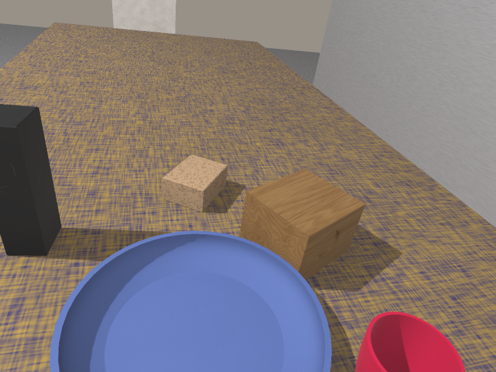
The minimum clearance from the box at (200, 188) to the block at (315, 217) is 52 millimetres.
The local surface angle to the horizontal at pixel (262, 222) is 90°.
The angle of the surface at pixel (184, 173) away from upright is 90°.
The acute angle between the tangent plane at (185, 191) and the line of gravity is 0°.
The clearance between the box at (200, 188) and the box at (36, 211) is 96 millimetres.
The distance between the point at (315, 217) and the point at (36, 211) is 210 millimetres.
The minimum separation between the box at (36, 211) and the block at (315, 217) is 157 millimetres.
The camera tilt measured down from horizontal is 32°.
